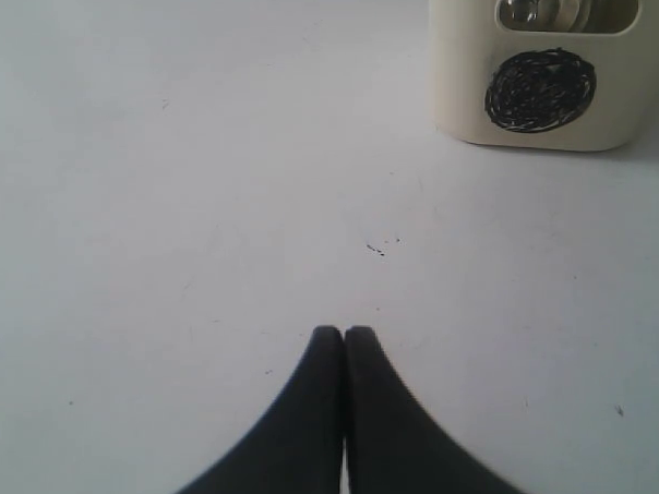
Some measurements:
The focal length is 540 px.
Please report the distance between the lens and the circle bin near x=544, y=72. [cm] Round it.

34 cm

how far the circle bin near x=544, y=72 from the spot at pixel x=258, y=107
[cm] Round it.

23 cm

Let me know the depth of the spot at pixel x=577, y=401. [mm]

259 mm

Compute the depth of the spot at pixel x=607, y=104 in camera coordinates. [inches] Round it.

14 in

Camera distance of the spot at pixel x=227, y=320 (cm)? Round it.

30 cm

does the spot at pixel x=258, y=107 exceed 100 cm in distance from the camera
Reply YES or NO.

NO

